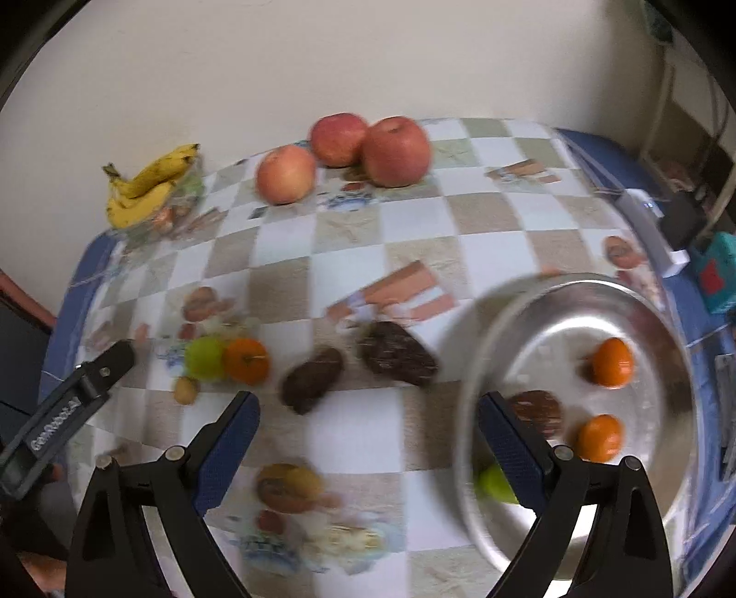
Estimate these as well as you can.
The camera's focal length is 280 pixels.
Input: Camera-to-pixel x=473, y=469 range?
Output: 13.8 cm
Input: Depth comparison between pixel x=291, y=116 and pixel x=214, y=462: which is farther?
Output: pixel x=291, y=116
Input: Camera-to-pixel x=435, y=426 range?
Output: 17.7 cm
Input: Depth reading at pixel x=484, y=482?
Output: 13.9 cm
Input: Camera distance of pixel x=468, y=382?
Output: 15.6 cm
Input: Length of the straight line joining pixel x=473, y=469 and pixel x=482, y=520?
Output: 3.3 cm
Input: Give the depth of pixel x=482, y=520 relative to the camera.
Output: 11.9 cm
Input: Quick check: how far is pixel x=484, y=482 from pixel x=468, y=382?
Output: 6.5 cm
